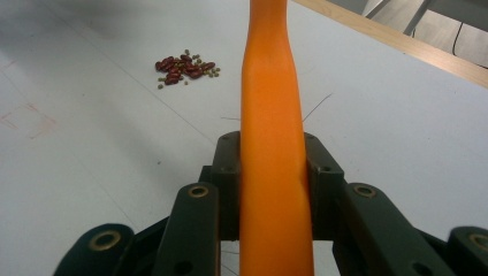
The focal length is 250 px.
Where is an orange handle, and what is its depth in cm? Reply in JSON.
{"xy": [276, 254], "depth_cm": 7.2}
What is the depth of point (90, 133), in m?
0.226
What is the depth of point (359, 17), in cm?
45.0
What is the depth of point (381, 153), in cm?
24.2
